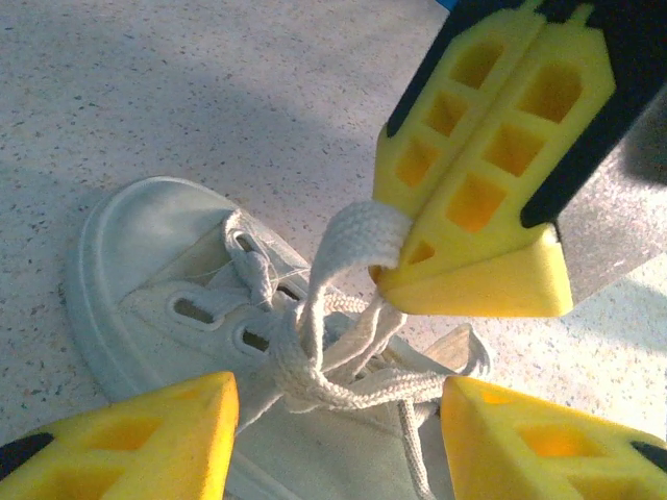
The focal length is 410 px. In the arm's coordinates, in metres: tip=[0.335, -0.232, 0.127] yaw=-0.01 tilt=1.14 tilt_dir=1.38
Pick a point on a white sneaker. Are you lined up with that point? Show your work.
White sneaker: at (186, 291)
Going straight down, the gripper lands at: (308, 420)
Gap right in the picture ≈ -0.042 m
Gap up in the picture ≈ 0.054 m
Picture right, in the arm's axes = (cos(yaw), sin(yaw)) = (cos(-0.01), sin(-0.01)) = (1.000, -0.010)
Picture up, in the arm's axes = (-sin(yaw), cos(yaw)) = (0.010, 1.000)
Move = gap right * picture right + gap up * picture up = -0.042 * (1.000, -0.010) + 0.054 * (0.010, 1.000) = (-0.041, 0.054) m
Target = tip + move = (0.335, -0.232) + (-0.041, 0.054) = (0.294, -0.178) m
Distance to move = sqrt((-0.041)^2 + 0.054^2) = 0.068 m
Lined up (within 0.02 m)? 0.068 >= 0.02, so no
